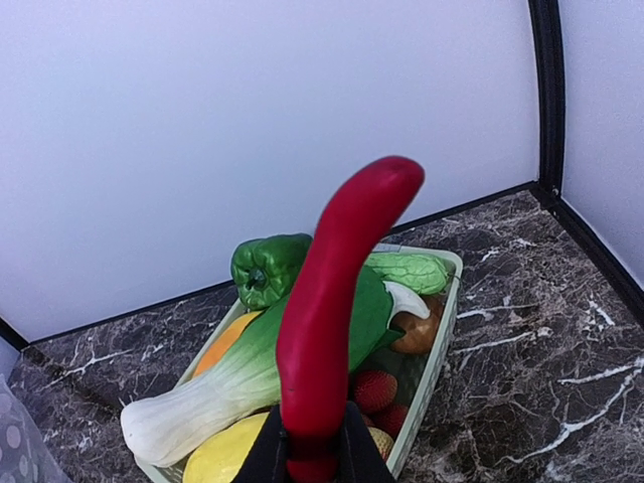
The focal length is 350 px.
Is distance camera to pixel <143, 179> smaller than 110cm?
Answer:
Yes.
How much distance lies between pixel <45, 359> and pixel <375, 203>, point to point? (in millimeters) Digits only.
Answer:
785
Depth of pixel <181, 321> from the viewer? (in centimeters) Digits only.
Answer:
48.9
